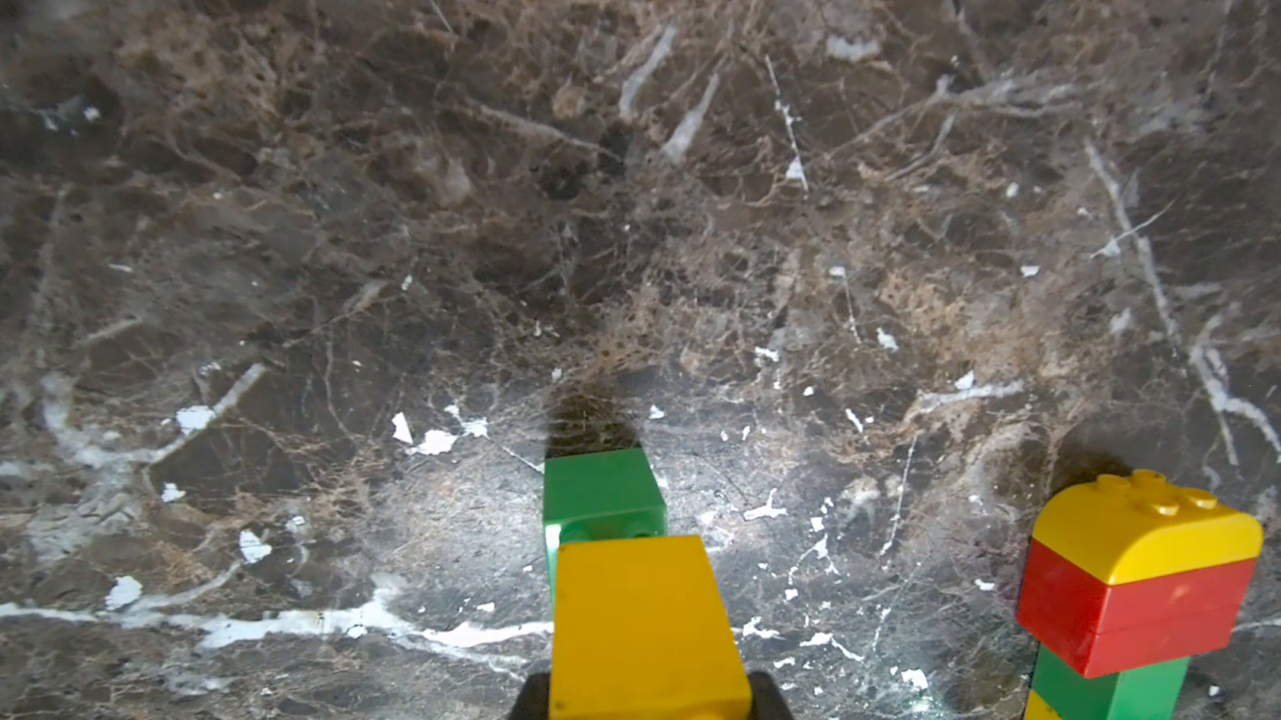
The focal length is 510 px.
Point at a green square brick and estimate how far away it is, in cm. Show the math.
Position in the image: (603, 491)
Edges: (544, 527), (666, 513)
Size in the image = √((666 − 544)² + (527 − 513)²) = 123 px
Physical size ≈ 3.1 cm
Distance from the camera = focal length × physical size / size in the image = 510 × 3.1 / 123 = 12.9 cm
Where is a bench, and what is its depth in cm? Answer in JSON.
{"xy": [314, 192], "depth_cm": 13.0}
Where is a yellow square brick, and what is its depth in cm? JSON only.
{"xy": [643, 629], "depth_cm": 9.1}
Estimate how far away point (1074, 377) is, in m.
0.186
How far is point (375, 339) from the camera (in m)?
0.143
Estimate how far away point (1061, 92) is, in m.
0.155
